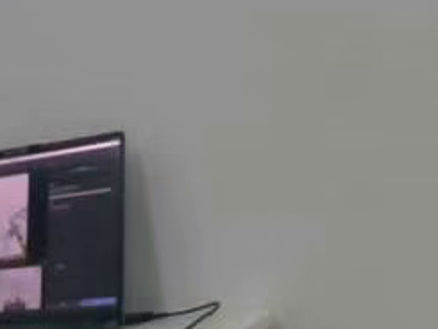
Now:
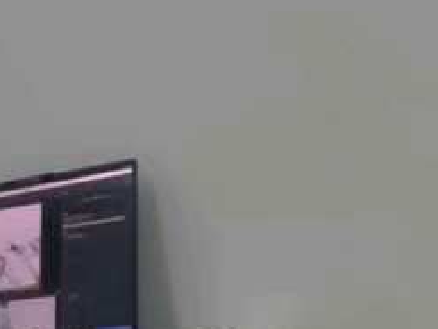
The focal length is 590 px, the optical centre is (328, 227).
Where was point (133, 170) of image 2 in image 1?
[121, 143]
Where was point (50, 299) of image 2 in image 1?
[37, 270]
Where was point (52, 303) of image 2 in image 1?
[38, 273]
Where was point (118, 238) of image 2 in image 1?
[105, 211]
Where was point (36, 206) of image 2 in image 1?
[23, 177]
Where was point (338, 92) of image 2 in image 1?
[327, 69]
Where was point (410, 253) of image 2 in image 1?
[393, 230]
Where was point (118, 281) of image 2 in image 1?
[104, 253]
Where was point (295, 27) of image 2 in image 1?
[286, 3]
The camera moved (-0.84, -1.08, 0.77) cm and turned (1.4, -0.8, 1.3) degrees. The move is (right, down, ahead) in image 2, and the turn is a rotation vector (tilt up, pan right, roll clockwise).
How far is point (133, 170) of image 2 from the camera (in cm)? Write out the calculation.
In image 1: (121, 143)
Lens distortion: small
With the camera's turn undone = (121, 143) rotated by (-1.4, 0.8, -1.3) degrees = (129, 163)
Parallax in y = 163 − 170 = -7 px, too small to triangulate
Depth ≈ 77.0 cm
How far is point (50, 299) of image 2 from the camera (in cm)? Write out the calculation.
In image 1: (37, 270)
Lens distortion: small
With the camera's turn undone = (37, 270) rotated by (-1.4, 0.8, -1.3) degrees = (48, 291)
Parallax in y = 291 − 299 = -8 px, too small to triangulate
Depth ≈ 77.9 cm
